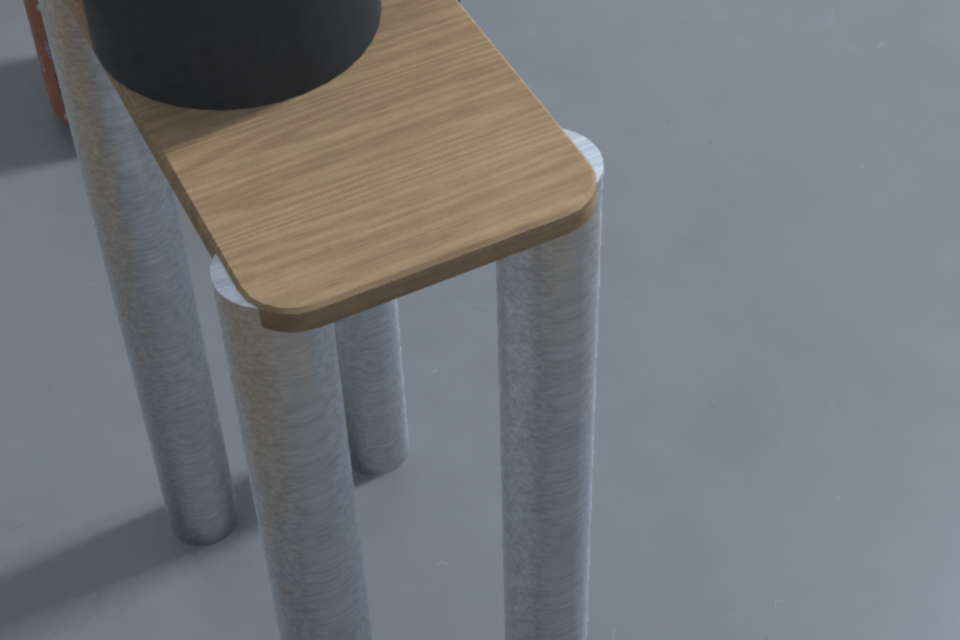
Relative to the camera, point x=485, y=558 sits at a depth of 67.9 cm.
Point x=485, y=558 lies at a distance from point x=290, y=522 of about 22.5 cm.
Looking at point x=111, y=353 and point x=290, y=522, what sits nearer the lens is point x=290, y=522.
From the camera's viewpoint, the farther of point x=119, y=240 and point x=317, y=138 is point x=119, y=240.
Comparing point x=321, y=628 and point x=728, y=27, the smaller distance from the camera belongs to point x=321, y=628.
